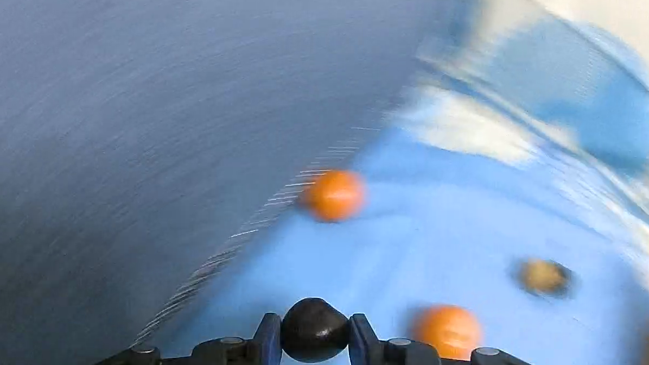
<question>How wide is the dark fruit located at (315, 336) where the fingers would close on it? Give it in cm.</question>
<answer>2.5 cm</answer>
